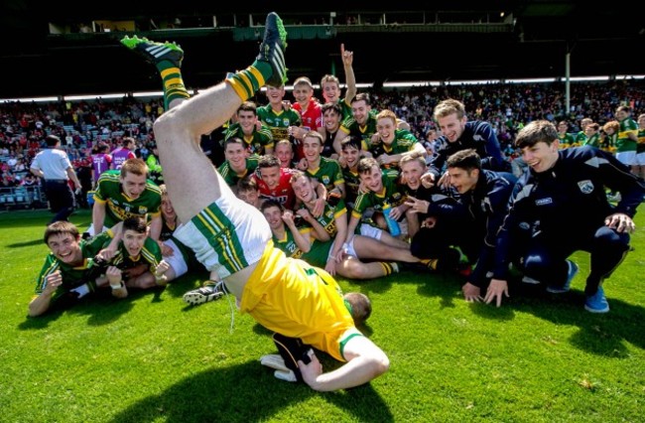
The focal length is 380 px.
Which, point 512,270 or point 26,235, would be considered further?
point 26,235

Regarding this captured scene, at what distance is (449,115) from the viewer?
4.53 m

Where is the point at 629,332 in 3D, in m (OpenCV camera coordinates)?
(2.40, 0.94, 2.97)

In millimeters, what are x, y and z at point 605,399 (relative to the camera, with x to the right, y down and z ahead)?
(1671, 1109, 2242)

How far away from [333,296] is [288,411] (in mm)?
790

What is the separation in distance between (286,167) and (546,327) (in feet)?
13.0

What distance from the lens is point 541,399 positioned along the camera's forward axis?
2.27 m

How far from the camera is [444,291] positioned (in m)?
3.90

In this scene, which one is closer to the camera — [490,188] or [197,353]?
[197,353]

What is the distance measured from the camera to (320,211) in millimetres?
4723

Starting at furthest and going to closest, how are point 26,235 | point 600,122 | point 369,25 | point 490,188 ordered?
point 600,122 → point 369,25 → point 26,235 → point 490,188

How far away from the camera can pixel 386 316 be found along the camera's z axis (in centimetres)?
337

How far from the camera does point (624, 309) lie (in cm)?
336

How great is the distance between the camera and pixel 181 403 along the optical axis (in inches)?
93.2

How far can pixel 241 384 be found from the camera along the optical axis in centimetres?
252

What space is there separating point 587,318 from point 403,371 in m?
1.84

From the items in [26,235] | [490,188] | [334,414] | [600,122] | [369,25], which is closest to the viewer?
[334,414]

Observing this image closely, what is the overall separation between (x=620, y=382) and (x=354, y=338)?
168cm

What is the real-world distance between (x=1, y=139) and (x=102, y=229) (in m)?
22.7

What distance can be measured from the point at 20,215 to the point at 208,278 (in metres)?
13.3

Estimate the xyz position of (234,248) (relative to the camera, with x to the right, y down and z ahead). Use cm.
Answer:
(-55, 23, 238)

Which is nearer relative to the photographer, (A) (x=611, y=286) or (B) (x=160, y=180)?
(A) (x=611, y=286)

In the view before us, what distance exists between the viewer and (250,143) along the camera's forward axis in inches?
242
